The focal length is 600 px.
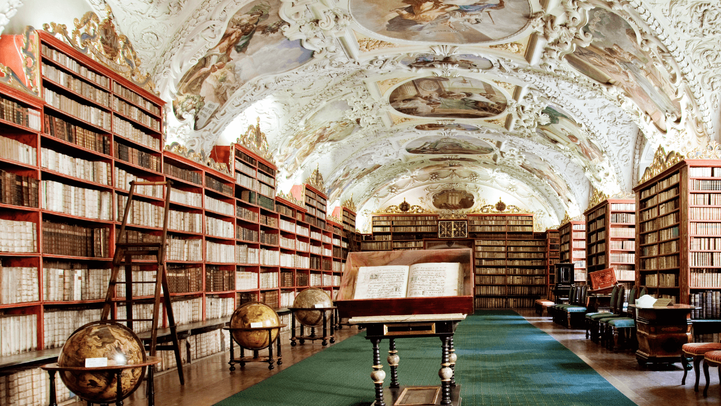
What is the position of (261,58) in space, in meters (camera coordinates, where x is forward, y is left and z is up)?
(11.68, 1.93, 2.80)

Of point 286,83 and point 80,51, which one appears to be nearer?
point 80,51

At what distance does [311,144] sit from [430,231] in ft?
45.2

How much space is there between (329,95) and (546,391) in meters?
9.60

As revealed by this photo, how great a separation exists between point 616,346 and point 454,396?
6564 mm

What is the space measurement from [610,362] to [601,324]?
9.73ft

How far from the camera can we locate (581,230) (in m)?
23.7

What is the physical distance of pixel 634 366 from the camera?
9242 mm

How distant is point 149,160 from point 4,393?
167 inches

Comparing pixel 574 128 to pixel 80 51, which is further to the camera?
pixel 574 128

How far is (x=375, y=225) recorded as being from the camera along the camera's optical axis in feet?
98.6

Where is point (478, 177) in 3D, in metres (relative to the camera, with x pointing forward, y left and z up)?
(28.70, -5.64, 1.22)

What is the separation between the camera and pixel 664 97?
442 inches

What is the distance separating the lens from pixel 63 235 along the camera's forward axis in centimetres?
709

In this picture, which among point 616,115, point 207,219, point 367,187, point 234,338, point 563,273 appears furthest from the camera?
point 367,187

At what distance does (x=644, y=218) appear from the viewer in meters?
13.3

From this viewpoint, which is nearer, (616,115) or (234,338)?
(234,338)

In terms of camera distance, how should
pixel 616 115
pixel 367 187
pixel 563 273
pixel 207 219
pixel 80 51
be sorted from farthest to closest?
pixel 367 187 > pixel 563 273 > pixel 616 115 > pixel 207 219 > pixel 80 51

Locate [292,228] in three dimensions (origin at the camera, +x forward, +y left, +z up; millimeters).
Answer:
(17641, 1994, -752)

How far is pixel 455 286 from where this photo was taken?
5.54 metres

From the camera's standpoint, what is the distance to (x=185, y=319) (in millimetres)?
10250

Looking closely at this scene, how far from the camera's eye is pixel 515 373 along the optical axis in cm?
863

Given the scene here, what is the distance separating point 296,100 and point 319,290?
16.1ft
